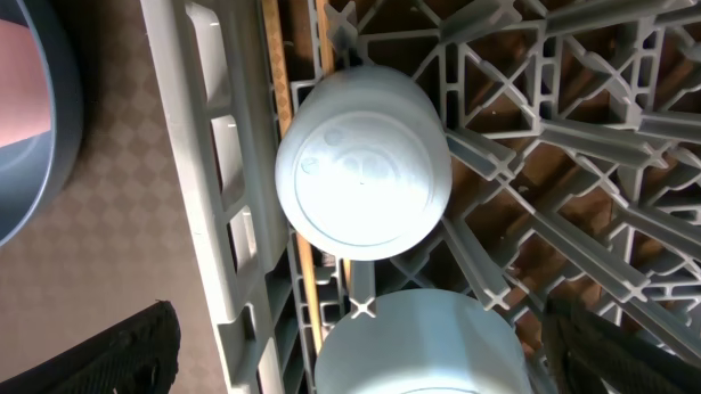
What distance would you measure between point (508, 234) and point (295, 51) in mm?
170

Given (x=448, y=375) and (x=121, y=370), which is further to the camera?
(x=448, y=375)

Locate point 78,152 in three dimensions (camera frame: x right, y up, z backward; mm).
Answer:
(-169, 28, -228)

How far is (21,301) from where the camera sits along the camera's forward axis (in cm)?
26.0

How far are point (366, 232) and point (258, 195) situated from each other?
0.239ft

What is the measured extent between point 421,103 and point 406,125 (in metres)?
0.019

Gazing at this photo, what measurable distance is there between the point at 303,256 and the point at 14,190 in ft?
0.598

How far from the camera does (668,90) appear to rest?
19.8 cm

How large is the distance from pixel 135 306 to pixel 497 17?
27.9cm

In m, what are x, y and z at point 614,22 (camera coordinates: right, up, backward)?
(0.103, 0.068, -0.142)

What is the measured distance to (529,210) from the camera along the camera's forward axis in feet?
0.713

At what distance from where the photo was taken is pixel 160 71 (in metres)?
0.119

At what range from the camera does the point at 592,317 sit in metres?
0.078

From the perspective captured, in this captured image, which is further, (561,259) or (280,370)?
(561,259)

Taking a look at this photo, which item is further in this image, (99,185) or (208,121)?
(99,185)

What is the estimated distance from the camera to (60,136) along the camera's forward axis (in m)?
0.179

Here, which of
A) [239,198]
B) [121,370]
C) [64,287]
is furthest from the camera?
[64,287]

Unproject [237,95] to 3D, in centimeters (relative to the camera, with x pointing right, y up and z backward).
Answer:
(-4.8, 4.3, -15.6)

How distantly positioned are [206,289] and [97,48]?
0.165m

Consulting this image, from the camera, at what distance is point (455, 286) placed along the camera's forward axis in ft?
0.752

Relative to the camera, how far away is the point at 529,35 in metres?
0.195

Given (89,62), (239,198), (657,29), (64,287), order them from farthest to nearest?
(64,287) → (89,62) → (657,29) → (239,198)

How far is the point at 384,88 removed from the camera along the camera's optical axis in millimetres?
118
